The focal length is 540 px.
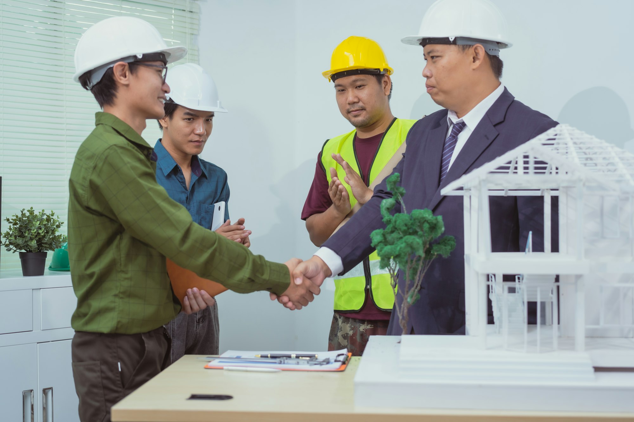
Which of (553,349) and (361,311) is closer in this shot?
(553,349)

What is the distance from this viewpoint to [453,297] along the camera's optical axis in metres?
1.64

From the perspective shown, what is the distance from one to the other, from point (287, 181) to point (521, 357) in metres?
3.22

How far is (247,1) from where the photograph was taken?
407 centimetres

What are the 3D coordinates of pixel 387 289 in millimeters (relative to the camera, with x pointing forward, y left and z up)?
(2580, -337, -376)

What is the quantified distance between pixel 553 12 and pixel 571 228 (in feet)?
5.45

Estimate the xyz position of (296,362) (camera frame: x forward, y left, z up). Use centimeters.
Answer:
(148, 5, -41)

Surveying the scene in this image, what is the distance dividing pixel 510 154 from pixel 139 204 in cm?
97

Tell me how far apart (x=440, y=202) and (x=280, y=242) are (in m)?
2.67

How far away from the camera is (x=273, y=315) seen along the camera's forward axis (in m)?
4.22

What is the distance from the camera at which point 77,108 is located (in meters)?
3.49

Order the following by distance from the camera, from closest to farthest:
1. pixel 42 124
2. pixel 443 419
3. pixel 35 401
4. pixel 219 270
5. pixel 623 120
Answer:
pixel 443 419 < pixel 219 270 < pixel 623 120 < pixel 35 401 < pixel 42 124

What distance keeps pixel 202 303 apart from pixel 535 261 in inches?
47.3

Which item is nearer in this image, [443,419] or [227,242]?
[443,419]

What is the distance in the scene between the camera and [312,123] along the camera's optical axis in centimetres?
414

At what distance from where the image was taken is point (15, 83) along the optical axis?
129 inches

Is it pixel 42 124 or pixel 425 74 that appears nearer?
pixel 425 74

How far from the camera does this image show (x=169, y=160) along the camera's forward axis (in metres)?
2.49

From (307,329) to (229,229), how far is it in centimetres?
194

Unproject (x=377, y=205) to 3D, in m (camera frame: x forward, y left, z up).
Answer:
(1.93, -0.22, 0.02)

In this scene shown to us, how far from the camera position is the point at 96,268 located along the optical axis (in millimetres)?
1524

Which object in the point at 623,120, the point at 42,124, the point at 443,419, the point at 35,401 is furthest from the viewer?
the point at 42,124

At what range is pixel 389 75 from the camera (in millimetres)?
3066
